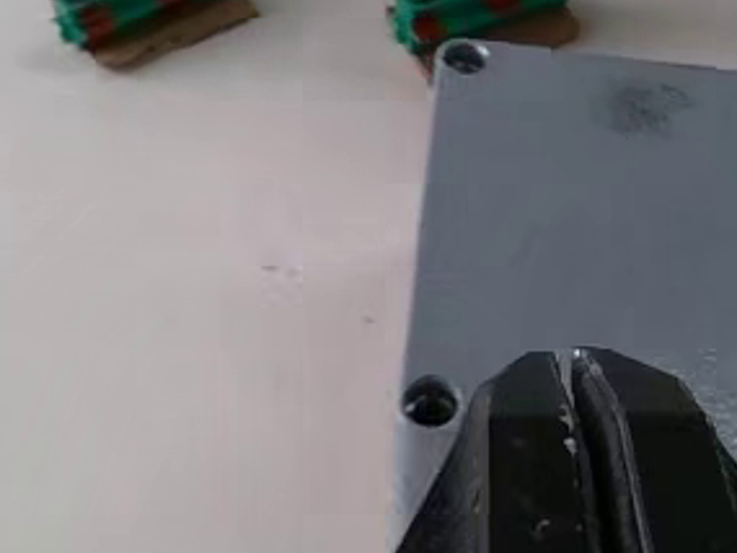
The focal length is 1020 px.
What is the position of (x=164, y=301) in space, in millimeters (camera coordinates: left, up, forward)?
(42, -5, 216)

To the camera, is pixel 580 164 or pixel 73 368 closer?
pixel 580 164

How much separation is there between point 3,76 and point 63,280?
2.53 inches

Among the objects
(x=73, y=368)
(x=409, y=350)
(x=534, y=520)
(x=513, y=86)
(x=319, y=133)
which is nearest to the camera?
(x=534, y=520)

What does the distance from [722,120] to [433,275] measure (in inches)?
2.39

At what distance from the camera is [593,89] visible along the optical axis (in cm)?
17.5

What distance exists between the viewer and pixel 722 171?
0.164 metres

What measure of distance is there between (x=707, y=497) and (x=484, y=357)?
3.03 inches

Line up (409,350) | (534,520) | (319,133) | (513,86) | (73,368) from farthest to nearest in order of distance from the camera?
(319,133)
(73,368)
(513,86)
(409,350)
(534,520)

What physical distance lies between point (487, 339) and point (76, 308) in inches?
4.07

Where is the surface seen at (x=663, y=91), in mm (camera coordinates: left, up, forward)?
(-52, 32, 174)

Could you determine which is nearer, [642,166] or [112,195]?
[642,166]

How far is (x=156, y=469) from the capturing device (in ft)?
0.637

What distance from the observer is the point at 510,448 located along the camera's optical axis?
0.073 m

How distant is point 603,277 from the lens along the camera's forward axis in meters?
0.152

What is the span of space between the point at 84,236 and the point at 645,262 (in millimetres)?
126

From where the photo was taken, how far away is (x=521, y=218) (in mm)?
159

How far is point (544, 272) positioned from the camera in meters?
0.153

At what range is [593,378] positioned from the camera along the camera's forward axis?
3.36 inches

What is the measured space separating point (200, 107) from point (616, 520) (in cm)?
19.6

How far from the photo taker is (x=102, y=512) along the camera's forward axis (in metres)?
0.189

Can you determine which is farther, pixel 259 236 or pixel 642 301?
pixel 259 236

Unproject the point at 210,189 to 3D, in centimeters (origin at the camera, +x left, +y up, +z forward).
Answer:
(3.5, 1.9, 23.4)
